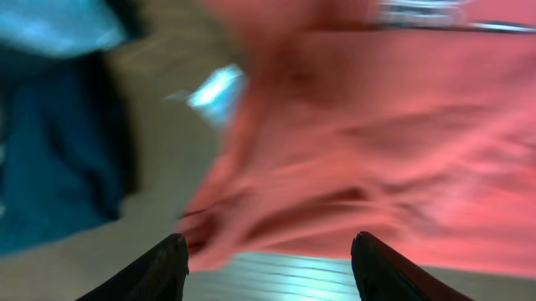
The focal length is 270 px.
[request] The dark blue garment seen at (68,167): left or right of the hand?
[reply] left
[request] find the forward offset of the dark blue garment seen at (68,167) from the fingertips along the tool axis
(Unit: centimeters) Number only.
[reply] 7.1
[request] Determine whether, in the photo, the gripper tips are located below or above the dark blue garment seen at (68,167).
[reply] below
